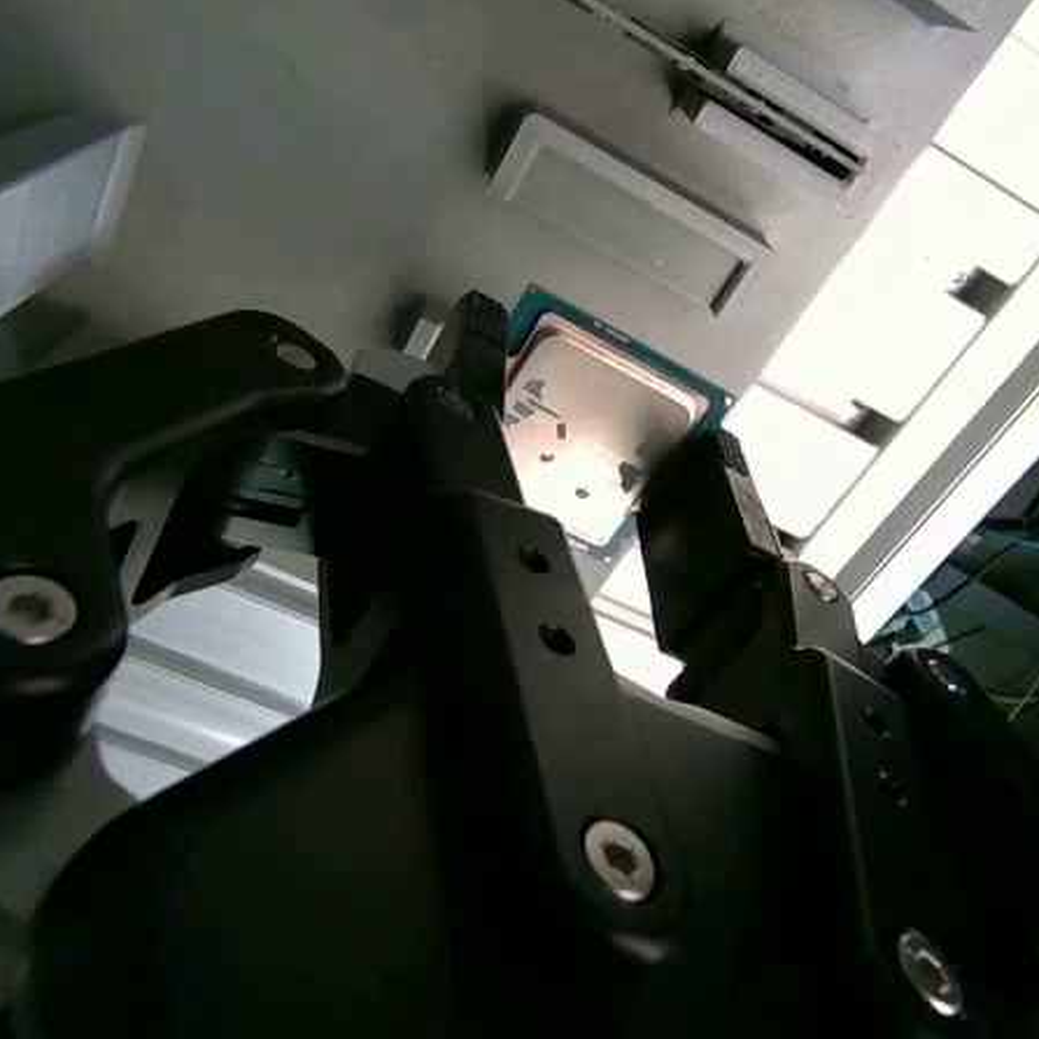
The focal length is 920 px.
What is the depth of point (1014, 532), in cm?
109.4
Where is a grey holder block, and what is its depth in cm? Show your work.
Location: (555, 175)
Edges: (509, 150), (748, 279)
Size in the image = sqrt((748 - 509)^2 + (279 - 150)^2) = 272 px
Actual size ≈ 5.6 cm
Depth = focal length * actual size / size in the image = 920 * 5.6 / 272 = 18.9 cm
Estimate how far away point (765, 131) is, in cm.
16.5
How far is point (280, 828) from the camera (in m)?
0.063
